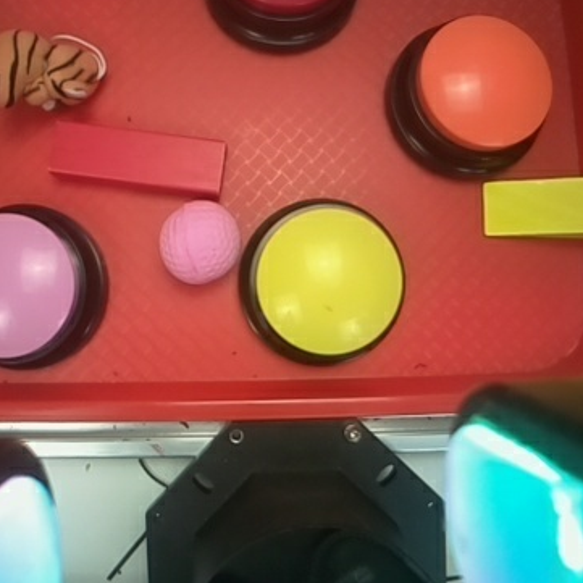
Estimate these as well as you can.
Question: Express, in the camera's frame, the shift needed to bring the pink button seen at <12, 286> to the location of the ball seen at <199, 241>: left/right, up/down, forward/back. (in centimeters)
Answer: right 9.0, then up 2.1, then back 0.3

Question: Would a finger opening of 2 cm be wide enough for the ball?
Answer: No

